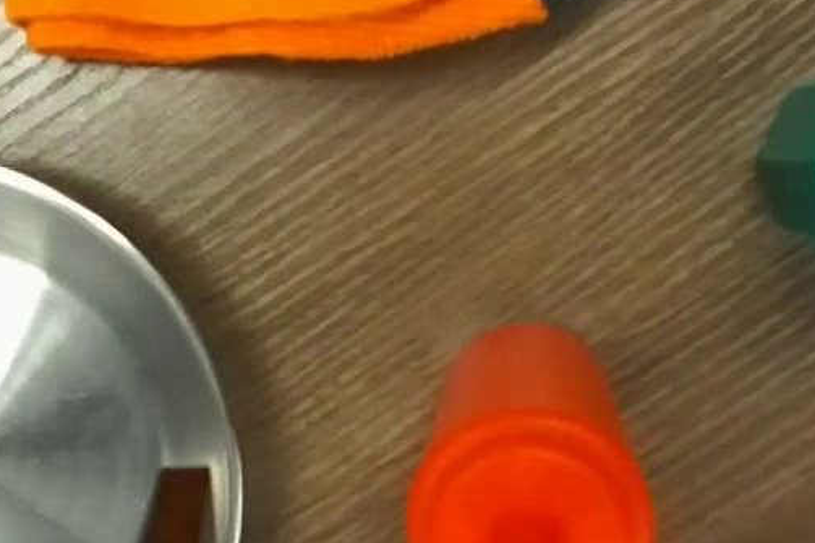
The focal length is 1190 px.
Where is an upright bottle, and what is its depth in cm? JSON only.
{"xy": [533, 509], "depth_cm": 17.4}
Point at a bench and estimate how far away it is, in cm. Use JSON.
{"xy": [329, 198], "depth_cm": 25.5}
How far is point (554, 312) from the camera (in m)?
0.26
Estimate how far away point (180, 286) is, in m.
0.26
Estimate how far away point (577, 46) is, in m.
0.24
